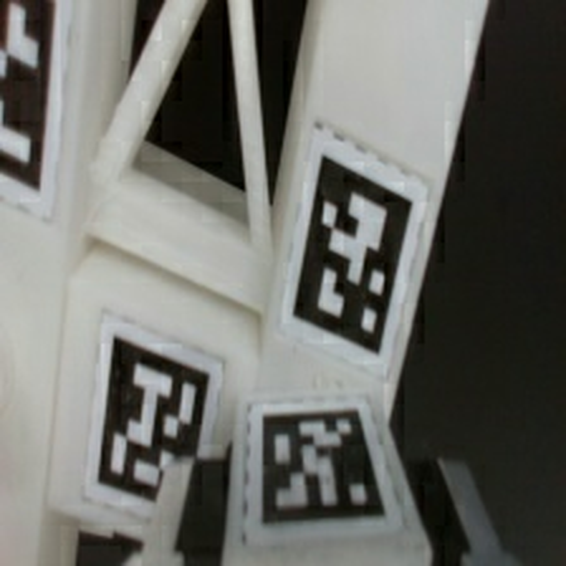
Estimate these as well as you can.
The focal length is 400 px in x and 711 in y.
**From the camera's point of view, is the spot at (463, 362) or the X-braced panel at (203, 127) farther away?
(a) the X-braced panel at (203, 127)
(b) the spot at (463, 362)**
(b) the spot at (463, 362)

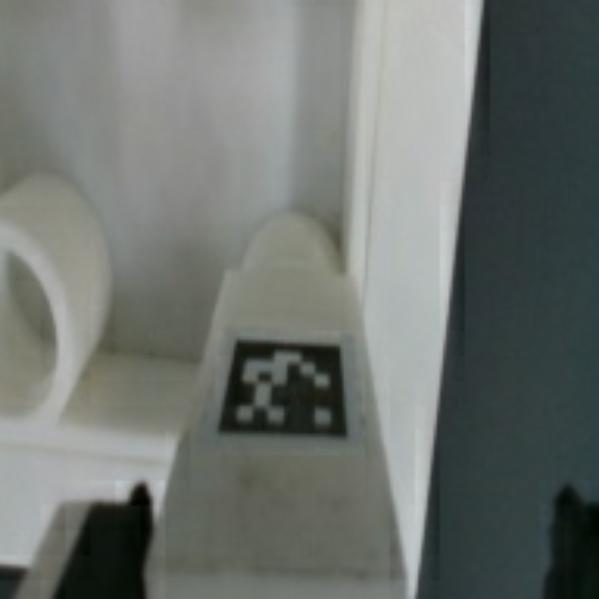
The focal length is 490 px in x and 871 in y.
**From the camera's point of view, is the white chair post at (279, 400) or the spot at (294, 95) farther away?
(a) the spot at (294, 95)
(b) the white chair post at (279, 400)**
(a) the spot at (294, 95)

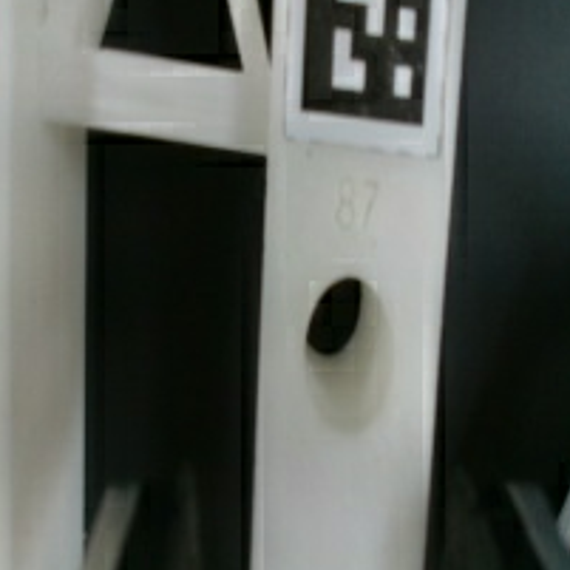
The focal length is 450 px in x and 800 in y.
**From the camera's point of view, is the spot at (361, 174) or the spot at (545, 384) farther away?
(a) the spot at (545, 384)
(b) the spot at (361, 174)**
(a) the spot at (545, 384)

